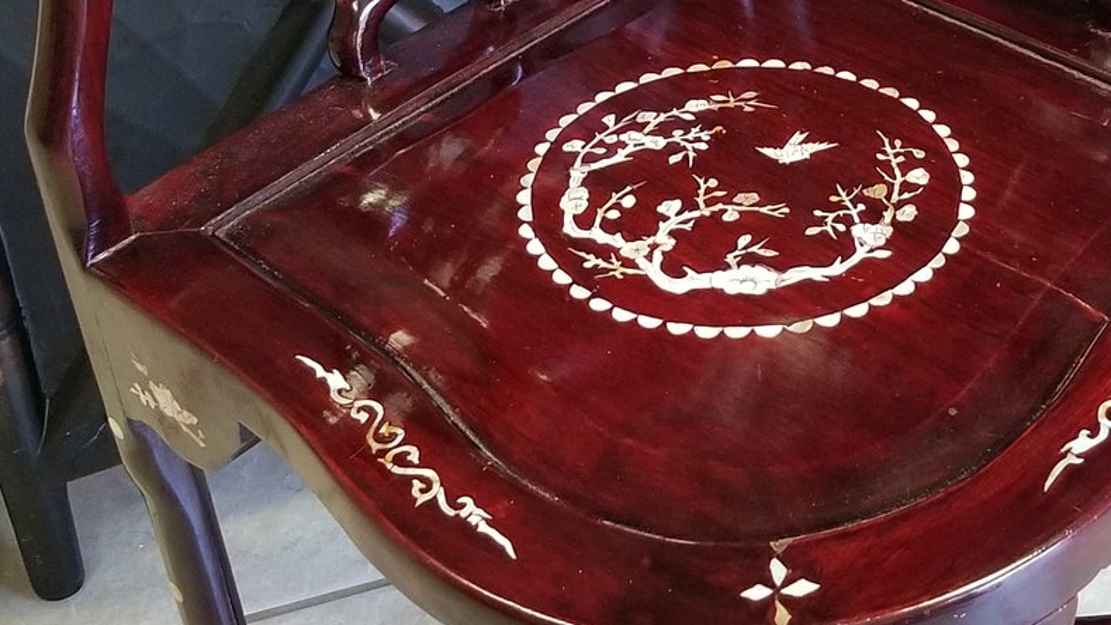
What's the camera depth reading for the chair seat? ~1.26 meters
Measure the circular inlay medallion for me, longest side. ~0.20 meters
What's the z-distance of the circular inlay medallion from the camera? ~1.30 meters
